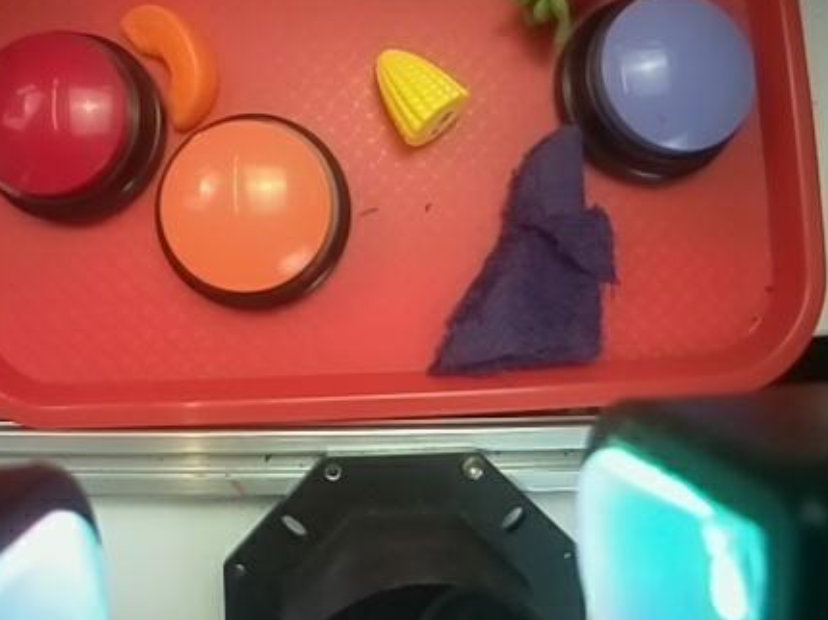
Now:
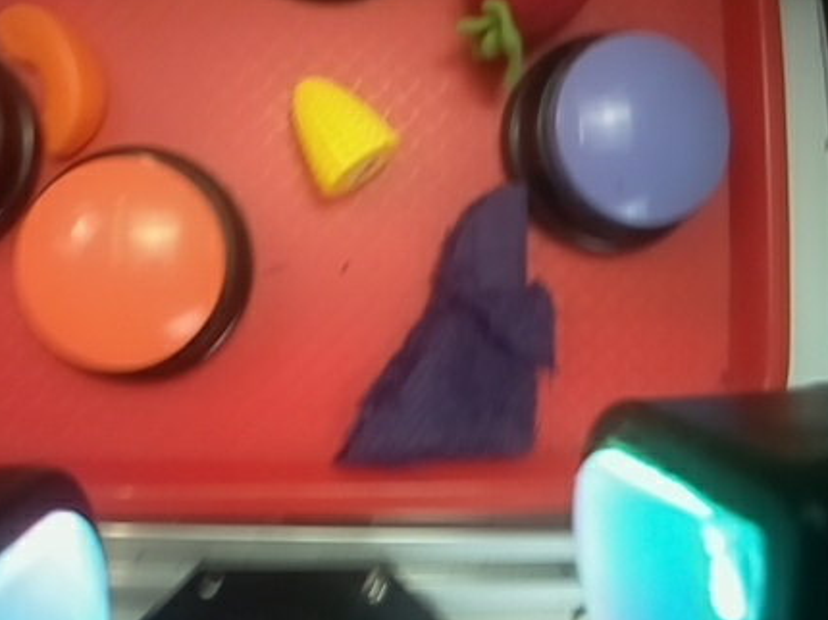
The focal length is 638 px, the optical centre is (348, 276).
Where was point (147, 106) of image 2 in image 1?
[253, 83]
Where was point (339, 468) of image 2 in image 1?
[434, 376]
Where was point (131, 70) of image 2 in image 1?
[238, 54]
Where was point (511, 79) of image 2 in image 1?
[560, 40]
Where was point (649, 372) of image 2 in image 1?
[700, 288]
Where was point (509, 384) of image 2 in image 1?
[576, 297]
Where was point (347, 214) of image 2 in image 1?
[426, 163]
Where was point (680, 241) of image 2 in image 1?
[719, 170]
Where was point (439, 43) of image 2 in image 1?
[496, 14]
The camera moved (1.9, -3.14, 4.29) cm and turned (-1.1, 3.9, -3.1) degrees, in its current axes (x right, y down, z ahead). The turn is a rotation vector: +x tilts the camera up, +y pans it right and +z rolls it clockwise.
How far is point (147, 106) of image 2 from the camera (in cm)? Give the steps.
In image 1: (253, 83)
Lens distortion: small
With the camera's turn undone = (253, 83) rotated by (1.1, -3.9, 3.1) degrees = (219, 61)
Disparity in x = 219 - 147 = 72 px
Pixels from centre = 219 - 348 = -129 px
Depth = (focal length * move right - pixels from centre * move ahead) / disparity = (638 * 1.9 - (-129) * 4.29) / 72 = (1212.2 - (-553.41)) / 72 = 1765.61 / 72 = 24.5 cm
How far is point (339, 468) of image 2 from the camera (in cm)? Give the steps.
In image 1: (434, 376)
Lens distortion: small
With the camera's turn undone = (434, 376) rotated by (1.1, -3.9, 3.1) degrees = (385, 366)
Disparity in y = 366 - 468 = -102 px
Pixels from centre = 366 - 276 = 90 px
Depth = (focal length * move down - pixels from centre * move ahead) / disparity = (638 * (-3.14) - 90 * 4.29) / (-102) = (-2003.32 - 386.1) / (-102) = -2389.42 / (-102) = 23.4 cm
